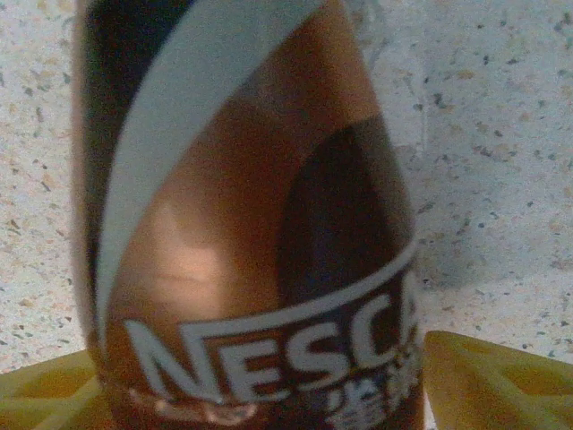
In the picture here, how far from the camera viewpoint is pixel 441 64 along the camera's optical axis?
7.7 centimetres

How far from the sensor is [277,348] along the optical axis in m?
0.060

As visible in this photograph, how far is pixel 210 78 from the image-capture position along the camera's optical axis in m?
0.061

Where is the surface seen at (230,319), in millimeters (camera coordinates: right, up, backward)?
(-10, -17, -60)

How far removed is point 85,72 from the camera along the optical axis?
0.071 meters

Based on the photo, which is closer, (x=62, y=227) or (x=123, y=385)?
(x=123, y=385)

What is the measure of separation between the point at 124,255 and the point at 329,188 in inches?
1.55

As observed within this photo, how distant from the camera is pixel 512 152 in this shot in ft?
0.281

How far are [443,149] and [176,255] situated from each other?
0.067 metres

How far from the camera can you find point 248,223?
6.2 centimetres

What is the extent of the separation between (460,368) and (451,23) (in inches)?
2.88

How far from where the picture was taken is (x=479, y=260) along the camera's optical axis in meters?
0.100

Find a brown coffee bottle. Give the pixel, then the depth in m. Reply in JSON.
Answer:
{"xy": [252, 225], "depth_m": 0.062}

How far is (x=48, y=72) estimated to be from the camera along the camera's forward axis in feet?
0.260

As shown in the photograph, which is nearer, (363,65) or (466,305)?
(363,65)

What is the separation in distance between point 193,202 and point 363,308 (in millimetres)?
37

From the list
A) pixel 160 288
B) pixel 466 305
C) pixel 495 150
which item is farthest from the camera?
pixel 466 305

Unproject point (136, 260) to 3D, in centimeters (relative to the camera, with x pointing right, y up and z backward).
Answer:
(-2.7, -0.7, -6.2)
